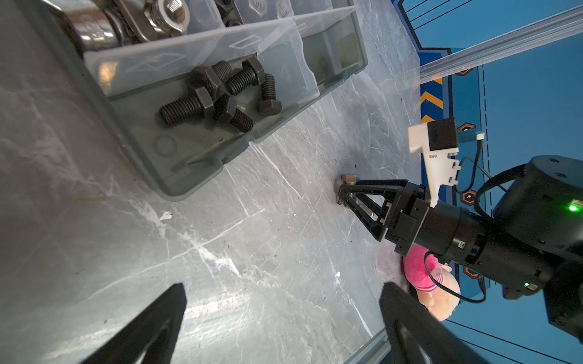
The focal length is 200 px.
Am I, at my fingertips, closer than 10 cm to the bolt near (250, 76)? (yes/no)
=> no
